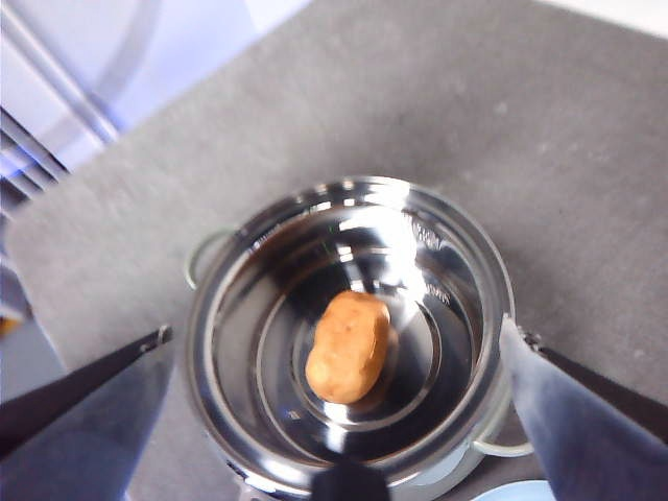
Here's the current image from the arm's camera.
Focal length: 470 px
Between the potato @ (350, 346) and the spot at (138, 39), which is nearer the lens? Answer in a sentence.
=> In the comparison between the spot at (138, 39) and the potato @ (350, 346), the closer to the camera is the potato @ (350, 346).
Can you see whether the spot at (321, 76) or the spot at (636, 109) is farther from the camera? Answer in a sentence.
=> Of the spot at (321, 76) and the spot at (636, 109), the more distant from the viewpoint is the spot at (321, 76).
Tell me how far into the scene the spot at (213, 180) sits, measured from the camera. Answer in a sentence.
=> The range from the camera to the spot at (213, 180) is 62.5 cm.
Does the spot at (96, 341) or the spot at (302, 434) sit farther from the camera? Answer in a sentence.
=> Of the spot at (96, 341) and the spot at (302, 434), the more distant from the viewpoint is the spot at (96, 341).
At what distance from the camera does the spot at (419, 201) appear? Answer in a sentence.
=> The distance between the lens and the spot at (419, 201) is 36.0 cm.
The potato @ (350, 346) is how far from the spot at (138, 39)? Answer in a sentence.
=> distance from the spot at (138, 39) to the potato @ (350, 346) is roughly 121.2 cm
